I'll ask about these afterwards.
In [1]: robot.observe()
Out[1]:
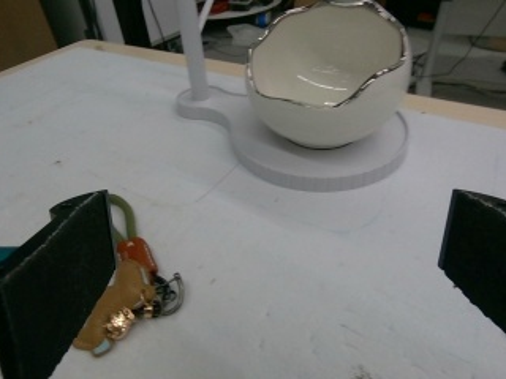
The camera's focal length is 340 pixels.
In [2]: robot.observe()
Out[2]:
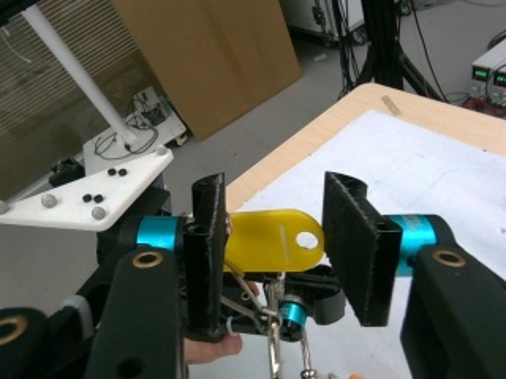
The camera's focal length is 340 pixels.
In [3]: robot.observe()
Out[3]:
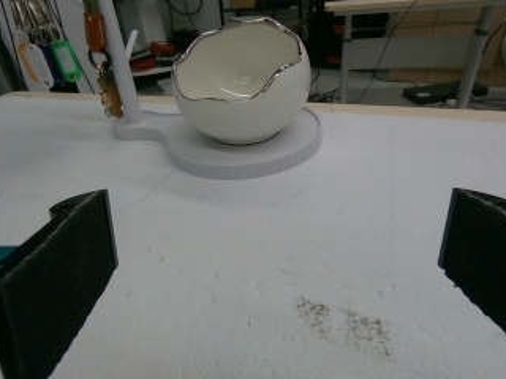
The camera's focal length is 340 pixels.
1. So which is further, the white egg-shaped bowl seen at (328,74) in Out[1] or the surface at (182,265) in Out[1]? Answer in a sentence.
The white egg-shaped bowl seen at (328,74) in Out[1] is further.
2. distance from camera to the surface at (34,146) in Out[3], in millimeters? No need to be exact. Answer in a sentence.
It's about 417mm away.
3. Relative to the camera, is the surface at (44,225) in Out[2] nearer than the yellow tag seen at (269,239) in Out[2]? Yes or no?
No.
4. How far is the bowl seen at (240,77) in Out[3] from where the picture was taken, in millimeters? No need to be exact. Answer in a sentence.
The depth is 383mm.
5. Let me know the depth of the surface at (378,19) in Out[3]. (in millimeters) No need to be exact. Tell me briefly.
Maybe 1811mm.
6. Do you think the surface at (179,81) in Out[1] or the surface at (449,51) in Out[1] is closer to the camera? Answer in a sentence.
I'd say the surface at (179,81) in Out[1].
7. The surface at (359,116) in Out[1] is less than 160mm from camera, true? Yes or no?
No.
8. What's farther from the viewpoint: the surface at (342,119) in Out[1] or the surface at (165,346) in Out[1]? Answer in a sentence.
The surface at (342,119) in Out[1] sits farther back.
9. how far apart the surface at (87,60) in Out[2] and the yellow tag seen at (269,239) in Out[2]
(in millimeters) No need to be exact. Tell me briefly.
Looks like 2291mm.
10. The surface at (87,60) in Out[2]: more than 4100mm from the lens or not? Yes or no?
No.
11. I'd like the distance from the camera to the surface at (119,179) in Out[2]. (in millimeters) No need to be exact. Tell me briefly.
176mm from the camera.
